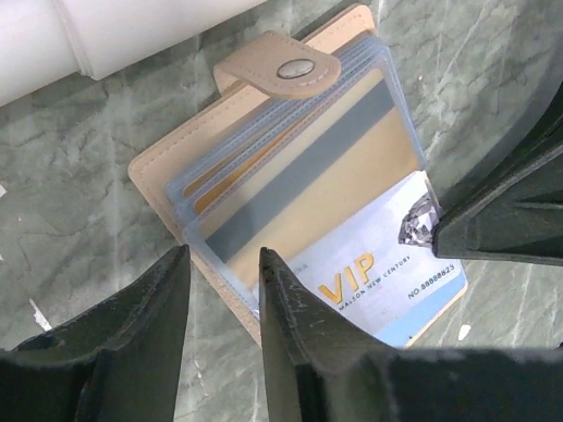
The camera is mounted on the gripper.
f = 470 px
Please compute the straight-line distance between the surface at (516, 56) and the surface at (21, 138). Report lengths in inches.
8.4 inches
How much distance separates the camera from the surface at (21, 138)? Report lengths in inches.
5.2 inches
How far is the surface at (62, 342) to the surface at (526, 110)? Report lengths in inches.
9.4 inches
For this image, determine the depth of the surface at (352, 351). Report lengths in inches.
2.8 inches
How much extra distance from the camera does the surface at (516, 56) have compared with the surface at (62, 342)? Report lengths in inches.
6.0 inches
